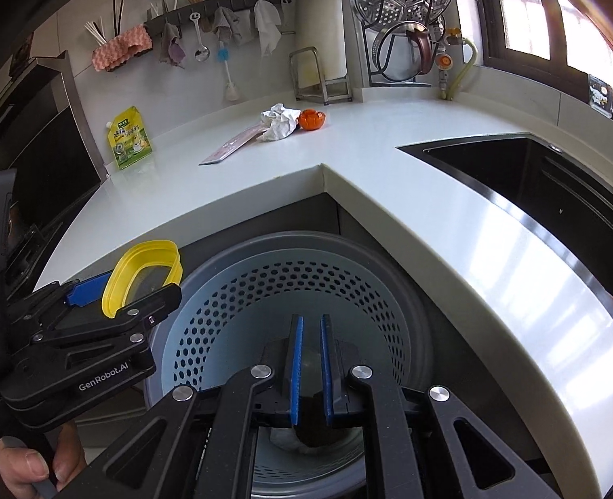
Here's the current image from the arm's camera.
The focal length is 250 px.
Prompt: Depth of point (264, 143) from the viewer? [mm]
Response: 360

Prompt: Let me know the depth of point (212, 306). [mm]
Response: 288

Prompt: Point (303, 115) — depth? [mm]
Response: 357

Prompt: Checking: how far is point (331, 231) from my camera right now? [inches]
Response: 13.3

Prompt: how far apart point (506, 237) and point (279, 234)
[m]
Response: 0.226

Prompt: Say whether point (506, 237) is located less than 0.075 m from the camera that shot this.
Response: No.

